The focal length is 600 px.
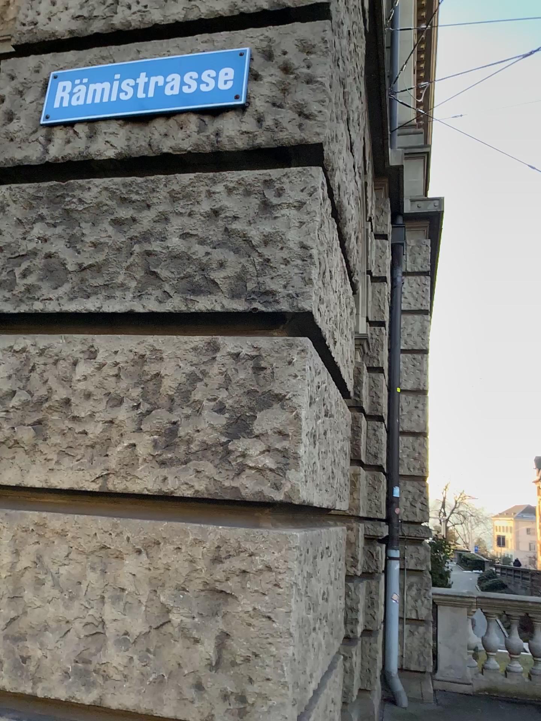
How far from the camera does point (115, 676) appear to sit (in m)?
1.47

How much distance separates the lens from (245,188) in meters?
1.75

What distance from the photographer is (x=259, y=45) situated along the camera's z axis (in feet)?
6.09

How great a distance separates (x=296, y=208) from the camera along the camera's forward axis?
67.1 inches

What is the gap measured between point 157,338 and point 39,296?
1.40 feet

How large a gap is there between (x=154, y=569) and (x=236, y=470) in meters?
0.32

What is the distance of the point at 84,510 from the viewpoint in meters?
1.65

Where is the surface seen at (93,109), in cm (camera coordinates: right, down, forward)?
(-57, -78, 192)

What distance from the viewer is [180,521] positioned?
5.04 feet

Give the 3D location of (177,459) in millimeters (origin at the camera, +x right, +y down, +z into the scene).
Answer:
(-243, 281, 1580)

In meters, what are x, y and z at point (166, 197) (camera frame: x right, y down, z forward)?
(-0.31, -0.47, 1.81)

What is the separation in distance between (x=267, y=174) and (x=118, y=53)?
0.75m

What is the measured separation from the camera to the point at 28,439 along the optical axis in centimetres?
170

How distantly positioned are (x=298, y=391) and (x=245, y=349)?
0.19 metres

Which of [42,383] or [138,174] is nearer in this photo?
[42,383]

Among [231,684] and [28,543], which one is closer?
[231,684]

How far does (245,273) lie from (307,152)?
0.41 meters

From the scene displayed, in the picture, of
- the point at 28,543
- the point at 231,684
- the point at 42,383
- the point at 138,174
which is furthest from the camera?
the point at 138,174

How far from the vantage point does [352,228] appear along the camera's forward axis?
1.73 m

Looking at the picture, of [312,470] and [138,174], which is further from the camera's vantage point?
[138,174]

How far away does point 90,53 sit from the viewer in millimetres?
2066

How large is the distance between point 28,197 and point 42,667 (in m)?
1.39

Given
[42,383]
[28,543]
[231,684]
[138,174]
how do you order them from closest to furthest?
[231,684]
[28,543]
[42,383]
[138,174]
